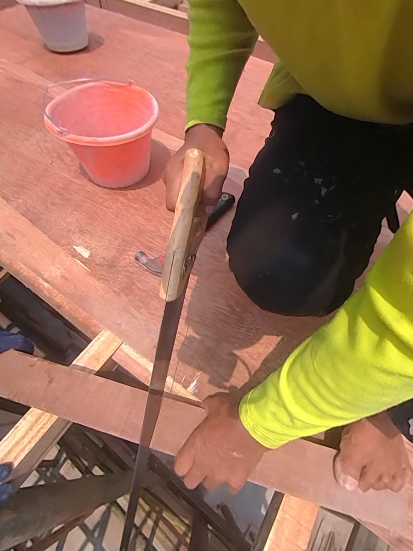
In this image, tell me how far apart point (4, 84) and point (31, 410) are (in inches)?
47.48

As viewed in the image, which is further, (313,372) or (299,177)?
(299,177)

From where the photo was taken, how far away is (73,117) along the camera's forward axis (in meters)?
0.68

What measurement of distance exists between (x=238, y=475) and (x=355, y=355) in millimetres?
234

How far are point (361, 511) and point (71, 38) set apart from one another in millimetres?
1692

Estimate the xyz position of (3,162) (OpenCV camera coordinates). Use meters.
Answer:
(-0.574, -0.318, 0.774)

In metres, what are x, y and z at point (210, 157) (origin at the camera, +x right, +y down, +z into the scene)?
(0.005, -0.139, 0.323)

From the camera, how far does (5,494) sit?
1.284 ft

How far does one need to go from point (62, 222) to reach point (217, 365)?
1.614 feet

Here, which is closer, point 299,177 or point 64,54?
point 299,177

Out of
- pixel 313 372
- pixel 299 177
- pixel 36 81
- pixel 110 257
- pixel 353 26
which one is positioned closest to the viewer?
pixel 353 26

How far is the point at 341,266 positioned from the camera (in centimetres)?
27.9

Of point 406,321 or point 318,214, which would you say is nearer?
point 406,321

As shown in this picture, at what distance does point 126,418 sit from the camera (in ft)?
1.30

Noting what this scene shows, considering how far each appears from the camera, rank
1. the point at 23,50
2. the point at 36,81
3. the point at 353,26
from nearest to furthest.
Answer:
the point at 353,26, the point at 36,81, the point at 23,50

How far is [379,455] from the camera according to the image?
0.35m

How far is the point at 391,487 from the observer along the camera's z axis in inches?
13.31

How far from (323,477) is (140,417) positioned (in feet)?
0.85

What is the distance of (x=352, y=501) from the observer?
34.8cm

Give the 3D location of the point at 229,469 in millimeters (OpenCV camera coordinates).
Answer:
(29, 238, 336)

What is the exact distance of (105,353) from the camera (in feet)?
1.64

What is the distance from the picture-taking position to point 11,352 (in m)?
0.45

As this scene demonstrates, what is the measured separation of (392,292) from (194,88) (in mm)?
327
